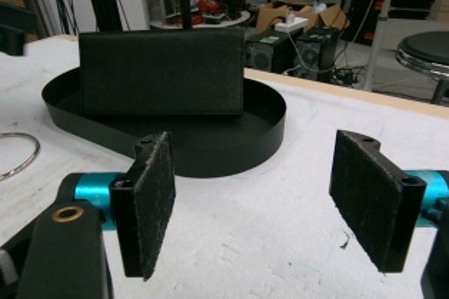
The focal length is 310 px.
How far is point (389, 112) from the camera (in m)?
0.348
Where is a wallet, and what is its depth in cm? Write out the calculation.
Position in the image: (166, 72)
Edge pixels: (80, 71), (242, 71)
Size in pixels = 242 - 80 = 162 px
Real size: about 18.3 cm
Depth = focal length * real size / size in pixels = 310 * 18.3 / 162 = 35.0 cm
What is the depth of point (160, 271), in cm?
19.8
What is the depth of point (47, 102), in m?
0.359
